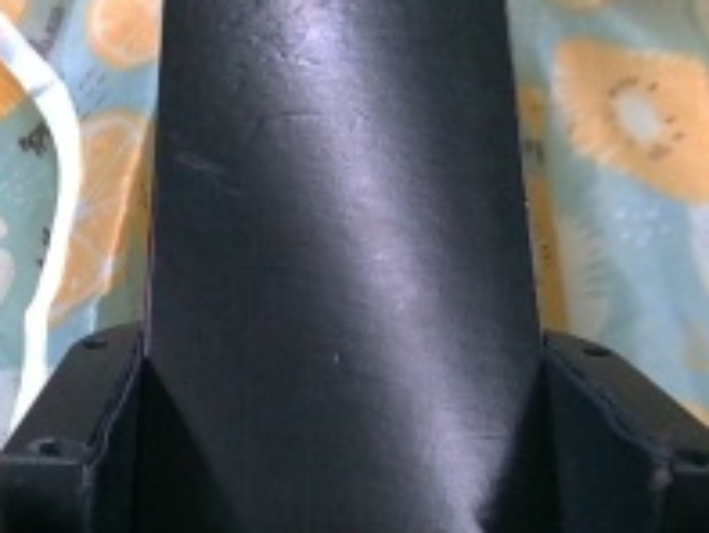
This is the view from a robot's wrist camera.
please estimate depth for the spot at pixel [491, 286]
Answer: About 9.5 cm
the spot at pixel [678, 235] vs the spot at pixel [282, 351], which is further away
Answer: The spot at pixel [678, 235]
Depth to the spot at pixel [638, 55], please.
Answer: About 19.6 cm
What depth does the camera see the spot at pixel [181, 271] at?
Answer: About 9.1 cm
